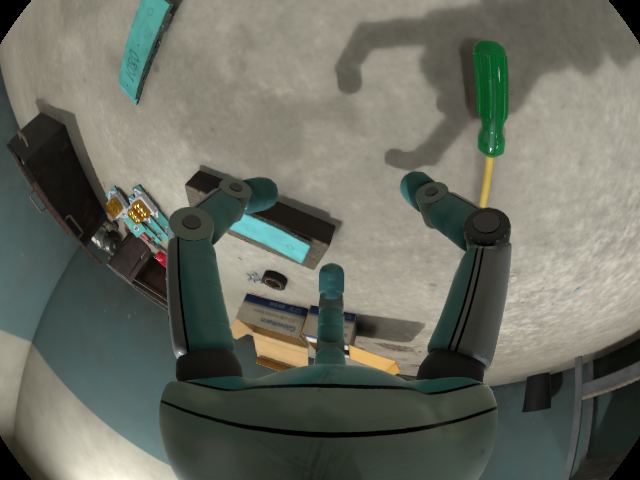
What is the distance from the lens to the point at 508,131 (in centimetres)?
12.9

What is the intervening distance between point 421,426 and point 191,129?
308mm

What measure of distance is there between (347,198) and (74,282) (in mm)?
2183

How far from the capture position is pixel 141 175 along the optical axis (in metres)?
0.323

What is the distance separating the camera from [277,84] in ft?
0.538

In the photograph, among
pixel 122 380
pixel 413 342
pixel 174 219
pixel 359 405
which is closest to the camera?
pixel 359 405

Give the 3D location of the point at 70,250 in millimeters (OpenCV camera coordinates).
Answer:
(-2100, 88, 1059)

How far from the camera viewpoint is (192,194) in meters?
0.265

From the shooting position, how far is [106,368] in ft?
2.817

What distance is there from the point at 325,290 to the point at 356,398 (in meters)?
0.128

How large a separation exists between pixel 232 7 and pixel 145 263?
883mm

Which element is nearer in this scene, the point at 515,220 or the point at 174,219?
the point at 174,219

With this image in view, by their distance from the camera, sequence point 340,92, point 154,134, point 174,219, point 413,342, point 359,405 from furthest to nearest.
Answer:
1. point 413,342
2. point 154,134
3. point 340,92
4. point 174,219
5. point 359,405

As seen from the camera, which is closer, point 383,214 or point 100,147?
point 383,214

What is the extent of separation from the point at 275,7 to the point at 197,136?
177mm

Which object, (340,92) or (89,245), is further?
(89,245)

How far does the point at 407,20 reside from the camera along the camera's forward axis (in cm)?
9.6

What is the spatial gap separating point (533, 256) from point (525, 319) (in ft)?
0.875

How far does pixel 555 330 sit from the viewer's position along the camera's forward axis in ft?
1.142

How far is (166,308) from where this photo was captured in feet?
2.820

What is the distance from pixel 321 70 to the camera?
0.480 ft

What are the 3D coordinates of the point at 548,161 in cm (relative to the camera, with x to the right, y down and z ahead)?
(21.7, -7.5, 12.6)

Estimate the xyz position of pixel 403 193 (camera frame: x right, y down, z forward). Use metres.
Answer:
(0.044, -0.025, 0.112)
